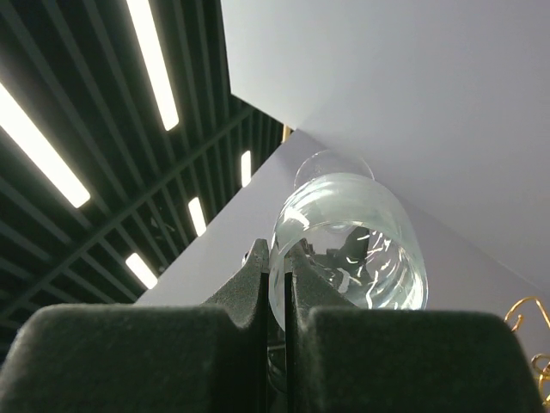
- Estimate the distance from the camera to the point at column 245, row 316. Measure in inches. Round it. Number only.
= 3
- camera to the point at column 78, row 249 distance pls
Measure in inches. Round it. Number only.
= 88
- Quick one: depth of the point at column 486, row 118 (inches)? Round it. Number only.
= 26
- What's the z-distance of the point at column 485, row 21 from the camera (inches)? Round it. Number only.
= 22
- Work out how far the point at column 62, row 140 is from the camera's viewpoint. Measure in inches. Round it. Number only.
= 68
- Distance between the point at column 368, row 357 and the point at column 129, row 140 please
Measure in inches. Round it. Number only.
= 91
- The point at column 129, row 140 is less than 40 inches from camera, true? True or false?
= false
